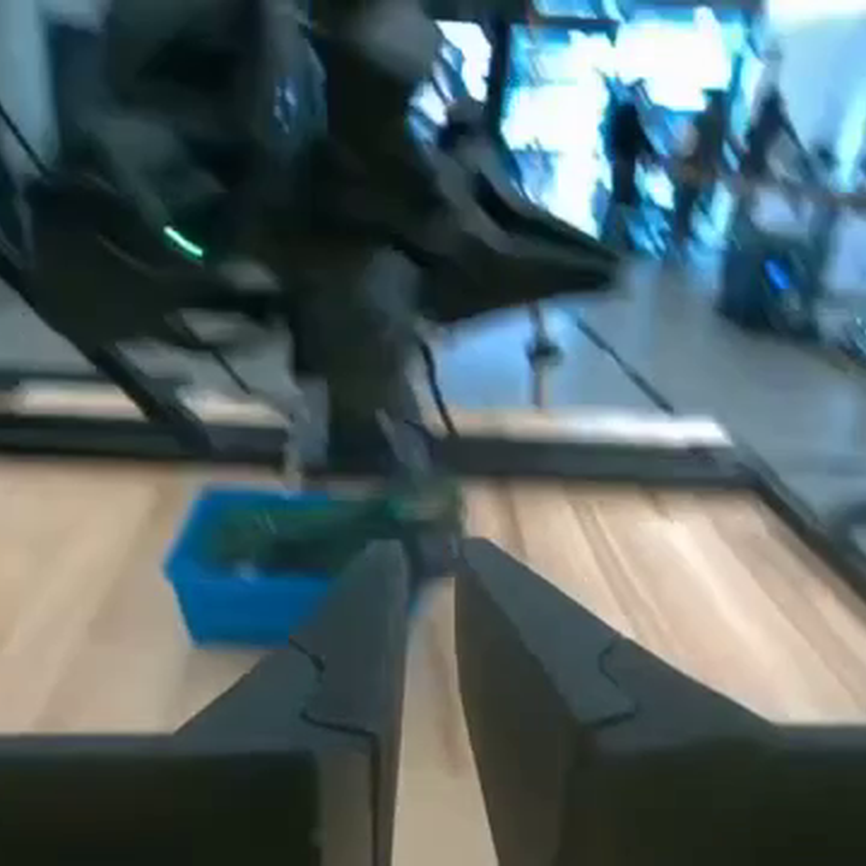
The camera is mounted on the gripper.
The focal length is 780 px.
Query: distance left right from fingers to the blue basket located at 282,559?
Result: It comes to 5.7 cm left.
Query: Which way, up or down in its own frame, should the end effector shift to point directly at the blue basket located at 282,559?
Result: It's down in the gripper's frame.
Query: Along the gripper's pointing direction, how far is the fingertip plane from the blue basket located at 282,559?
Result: Close to 30.8 cm.
